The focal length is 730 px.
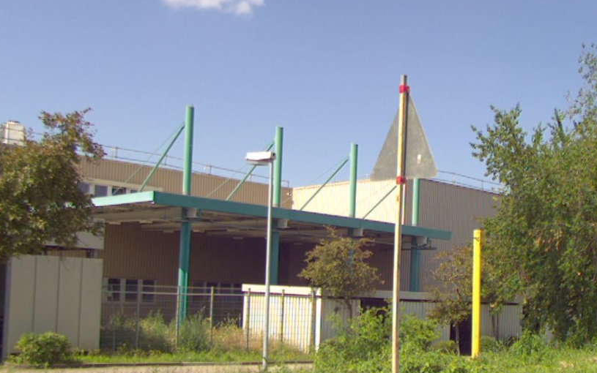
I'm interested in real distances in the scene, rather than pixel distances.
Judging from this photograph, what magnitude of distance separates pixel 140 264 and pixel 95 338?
23.0 m

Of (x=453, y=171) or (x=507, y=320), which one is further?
(x=453, y=171)

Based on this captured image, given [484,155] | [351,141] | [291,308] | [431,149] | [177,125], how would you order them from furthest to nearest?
1. [351,141]
2. [177,125]
3. [291,308]
4. [484,155]
5. [431,149]

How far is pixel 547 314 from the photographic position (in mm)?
17661

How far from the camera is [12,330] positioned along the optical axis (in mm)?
18178

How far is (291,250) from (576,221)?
3400 centimetres

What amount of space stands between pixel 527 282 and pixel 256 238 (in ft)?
104

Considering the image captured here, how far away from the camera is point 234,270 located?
46053 mm

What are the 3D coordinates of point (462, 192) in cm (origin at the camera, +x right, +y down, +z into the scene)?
(1005, 39, 4431)

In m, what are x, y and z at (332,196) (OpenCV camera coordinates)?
(2.23, 0.64, 45.93)

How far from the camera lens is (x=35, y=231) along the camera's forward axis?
13.0 metres

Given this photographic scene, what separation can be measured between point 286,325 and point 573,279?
11843 mm

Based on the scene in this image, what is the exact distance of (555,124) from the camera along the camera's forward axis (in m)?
20.8

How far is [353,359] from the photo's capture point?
11476 millimetres

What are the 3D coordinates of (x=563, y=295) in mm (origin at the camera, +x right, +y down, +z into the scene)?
(6173, 2416, 16496)

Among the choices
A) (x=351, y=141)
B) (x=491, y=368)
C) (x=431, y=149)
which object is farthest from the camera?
(x=351, y=141)

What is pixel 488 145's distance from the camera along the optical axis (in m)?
17.0

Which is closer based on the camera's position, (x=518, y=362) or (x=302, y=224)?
(x=518, y=362)

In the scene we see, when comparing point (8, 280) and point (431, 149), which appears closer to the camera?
point (431, 149)

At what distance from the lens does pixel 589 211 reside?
16.4m

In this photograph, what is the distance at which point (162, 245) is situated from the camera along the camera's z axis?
43.1 meters

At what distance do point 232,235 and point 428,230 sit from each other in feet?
38.8

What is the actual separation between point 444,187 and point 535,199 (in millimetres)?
28061
